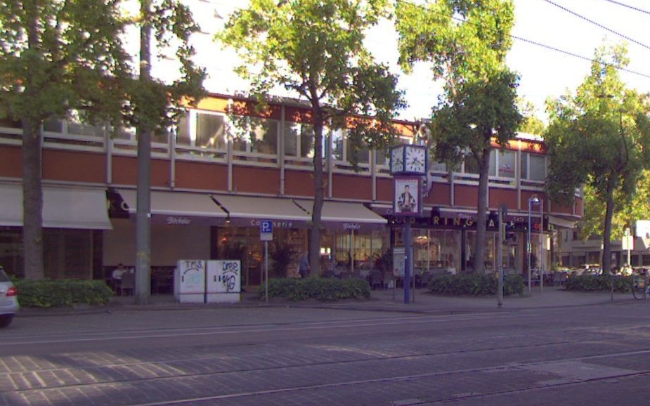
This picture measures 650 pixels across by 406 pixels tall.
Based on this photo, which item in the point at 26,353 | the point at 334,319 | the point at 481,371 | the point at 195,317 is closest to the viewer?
the point at 481,371

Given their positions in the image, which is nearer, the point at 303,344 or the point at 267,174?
the point at 303,344

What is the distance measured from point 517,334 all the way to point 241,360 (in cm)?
538

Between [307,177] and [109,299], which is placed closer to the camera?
[109,299]

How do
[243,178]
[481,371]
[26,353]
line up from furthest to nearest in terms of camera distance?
[243,178] → [26,353] → [481,371]

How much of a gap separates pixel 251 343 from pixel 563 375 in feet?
18.7

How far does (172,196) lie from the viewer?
90.7ft

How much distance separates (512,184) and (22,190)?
23367mm

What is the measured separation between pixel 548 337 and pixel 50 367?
770 centimetres

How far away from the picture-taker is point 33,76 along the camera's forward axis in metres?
19.8

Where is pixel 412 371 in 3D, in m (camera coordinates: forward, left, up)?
(8.31, -1.07, -1.98)

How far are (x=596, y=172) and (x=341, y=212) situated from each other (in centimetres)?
1387

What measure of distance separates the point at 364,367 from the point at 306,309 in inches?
517

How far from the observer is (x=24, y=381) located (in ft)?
27.2

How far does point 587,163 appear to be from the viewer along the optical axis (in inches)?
1356

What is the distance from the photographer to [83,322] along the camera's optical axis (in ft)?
60.1

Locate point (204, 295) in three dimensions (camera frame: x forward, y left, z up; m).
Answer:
(24.45, 4.02, -3.05)

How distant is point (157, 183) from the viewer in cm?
2826

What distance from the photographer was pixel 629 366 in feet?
27.4

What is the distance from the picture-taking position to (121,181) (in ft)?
90.9

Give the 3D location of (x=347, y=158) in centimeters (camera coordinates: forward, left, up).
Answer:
(2835, -99, 171)

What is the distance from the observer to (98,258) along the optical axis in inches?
1140

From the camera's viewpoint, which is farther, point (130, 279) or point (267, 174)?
point (267, 174)
